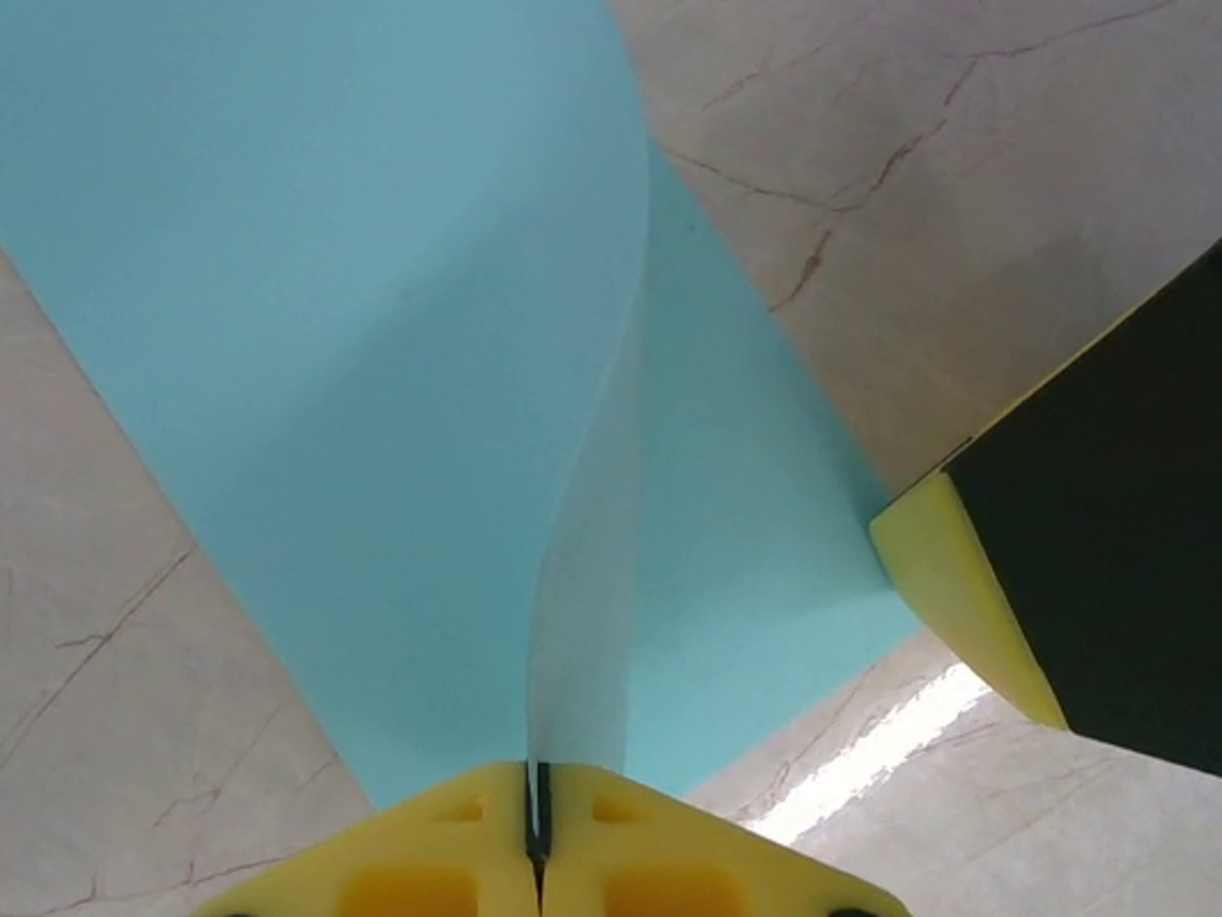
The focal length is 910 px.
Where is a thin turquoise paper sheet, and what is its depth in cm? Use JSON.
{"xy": [325, 185], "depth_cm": 14.2}
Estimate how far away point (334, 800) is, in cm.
14.0
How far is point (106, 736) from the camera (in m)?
0.138
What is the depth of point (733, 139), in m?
0.146
